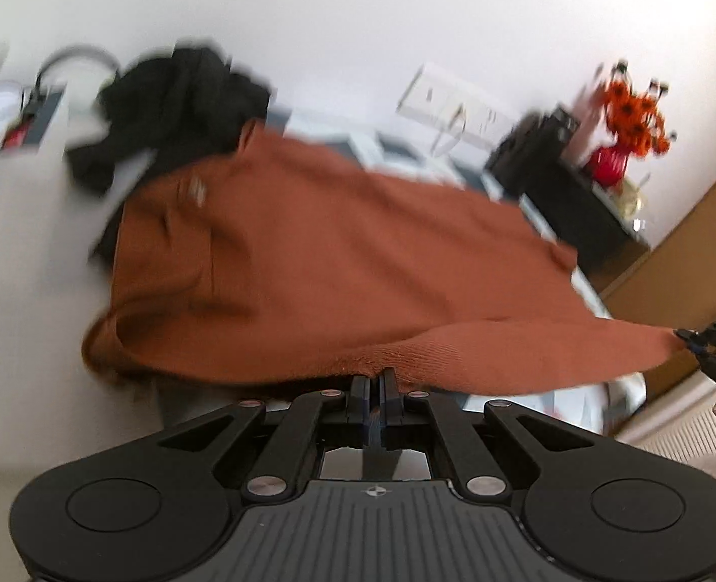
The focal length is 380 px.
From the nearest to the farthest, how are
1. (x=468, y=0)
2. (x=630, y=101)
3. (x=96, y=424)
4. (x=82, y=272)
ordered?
1. (x=96, y=424)
2. (x=82, y=272)
3. (x=468, y=0)
4. (x=630, y=101)

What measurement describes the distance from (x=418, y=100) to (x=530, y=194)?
0.43 meters

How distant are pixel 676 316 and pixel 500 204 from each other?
216.8 cm

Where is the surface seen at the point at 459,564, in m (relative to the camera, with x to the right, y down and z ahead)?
(0.014, 0.039, 0.042)

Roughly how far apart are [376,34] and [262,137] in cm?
28.6

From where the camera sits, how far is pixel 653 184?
1.23 metres

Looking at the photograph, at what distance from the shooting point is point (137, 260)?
0.25 m

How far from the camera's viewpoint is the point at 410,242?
452 mm

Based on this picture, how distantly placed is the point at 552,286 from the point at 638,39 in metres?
0.76

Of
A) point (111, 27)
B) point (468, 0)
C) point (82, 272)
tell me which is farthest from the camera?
point (468, 0)

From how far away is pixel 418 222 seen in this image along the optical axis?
487mm

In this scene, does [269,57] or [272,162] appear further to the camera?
[269,57]

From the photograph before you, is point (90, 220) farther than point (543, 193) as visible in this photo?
No

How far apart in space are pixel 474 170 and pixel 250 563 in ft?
2.90

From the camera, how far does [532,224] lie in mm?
783

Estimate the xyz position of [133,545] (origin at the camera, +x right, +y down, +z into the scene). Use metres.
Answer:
(-0.035, 0.040, 0.040)

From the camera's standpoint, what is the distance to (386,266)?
1.302 feet

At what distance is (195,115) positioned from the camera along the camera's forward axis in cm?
34.0

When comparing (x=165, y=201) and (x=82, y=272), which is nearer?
(x=82, y=272)

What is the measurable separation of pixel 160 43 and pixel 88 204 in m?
0.29

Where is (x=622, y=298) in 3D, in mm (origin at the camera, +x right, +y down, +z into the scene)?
(1834, 61, 2133)

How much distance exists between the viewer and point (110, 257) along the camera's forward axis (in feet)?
0.82

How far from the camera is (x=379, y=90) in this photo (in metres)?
0.59
